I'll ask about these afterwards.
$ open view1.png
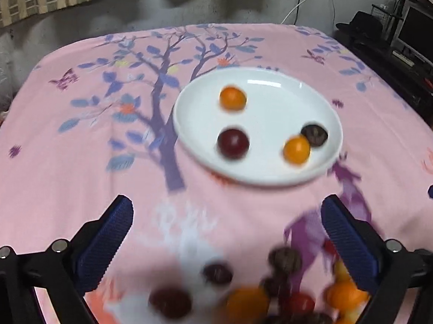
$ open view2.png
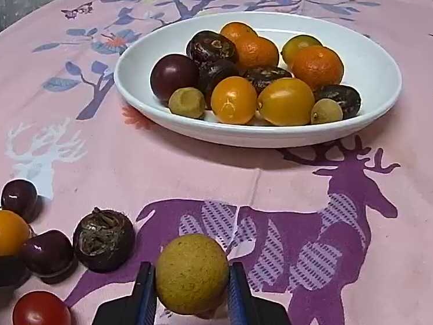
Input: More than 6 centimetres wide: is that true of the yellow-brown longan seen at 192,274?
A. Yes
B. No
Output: B.
